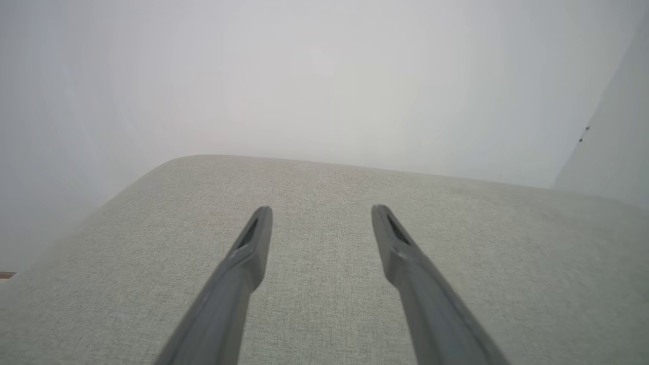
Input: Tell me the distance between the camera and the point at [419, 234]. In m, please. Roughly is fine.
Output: about 0.32 meters
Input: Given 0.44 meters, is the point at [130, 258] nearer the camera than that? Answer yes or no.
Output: yes
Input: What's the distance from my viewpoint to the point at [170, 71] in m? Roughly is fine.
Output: about 0.61 meters
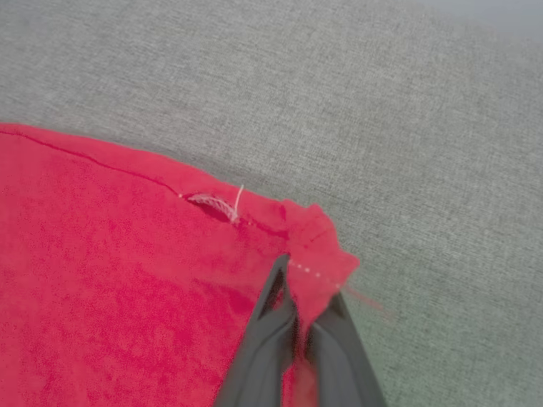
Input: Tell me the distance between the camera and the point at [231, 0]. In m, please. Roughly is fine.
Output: about 0.23 meters
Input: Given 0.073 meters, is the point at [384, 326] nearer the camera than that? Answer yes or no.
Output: no
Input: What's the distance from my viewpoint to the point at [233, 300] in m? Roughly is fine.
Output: about 0.16 meters
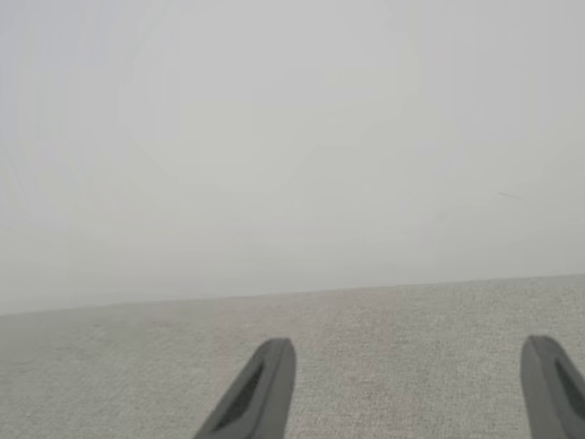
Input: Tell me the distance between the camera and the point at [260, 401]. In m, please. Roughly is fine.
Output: about 0.09 meters
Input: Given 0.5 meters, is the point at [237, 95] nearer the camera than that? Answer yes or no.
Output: no
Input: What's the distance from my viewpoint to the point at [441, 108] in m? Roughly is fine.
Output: about 0.55 meters
